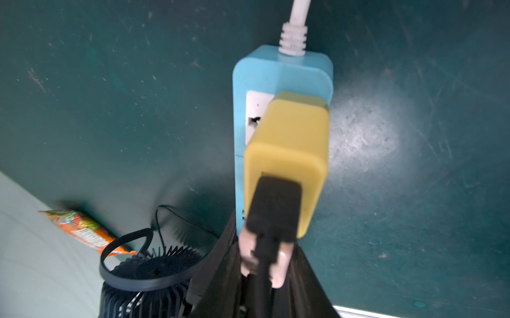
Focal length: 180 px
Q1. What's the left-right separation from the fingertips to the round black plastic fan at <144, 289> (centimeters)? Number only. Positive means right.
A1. -13.1

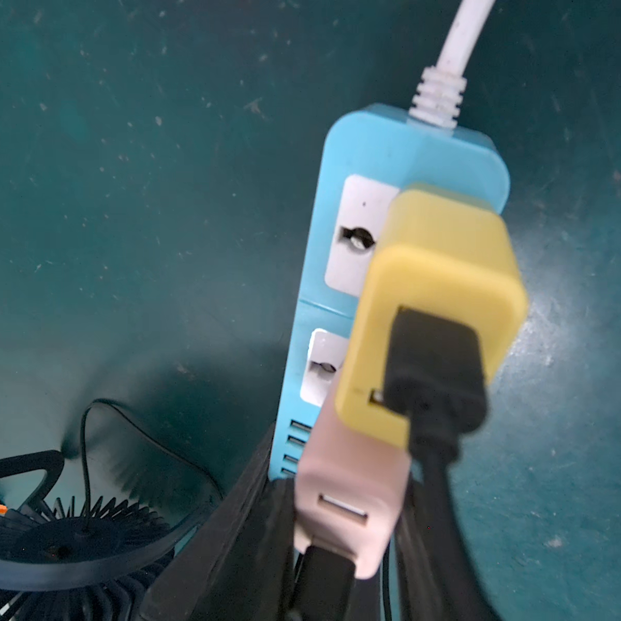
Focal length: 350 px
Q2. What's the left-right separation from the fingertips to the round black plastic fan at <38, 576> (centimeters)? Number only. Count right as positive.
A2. -14.3

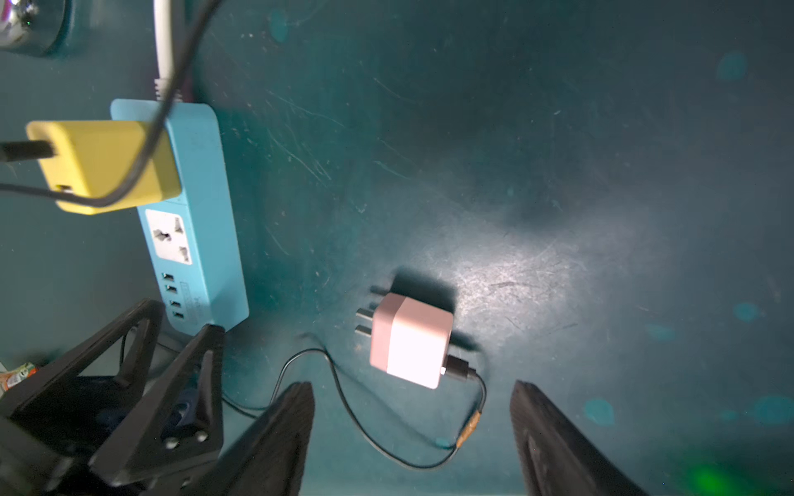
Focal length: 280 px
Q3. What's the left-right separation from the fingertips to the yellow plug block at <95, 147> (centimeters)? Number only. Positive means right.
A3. -15.4

